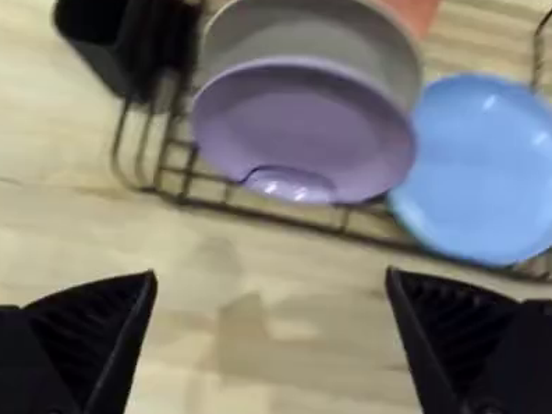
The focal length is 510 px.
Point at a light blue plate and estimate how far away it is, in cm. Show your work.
Location: (487, 198)
Endpoints: (467, 258), (518, 86)
Size in pixels = sqrt((518 - 467)**2 + (258 - 86)**2) = 179 px
Real size ~ 16.5 cm
Distance from the camera = focal length * real size / size in pixels = 510 * 16.5 / 179 = 47.0 cm
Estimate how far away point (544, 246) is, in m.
0.432
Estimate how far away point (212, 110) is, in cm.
38.4
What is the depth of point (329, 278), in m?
0.467
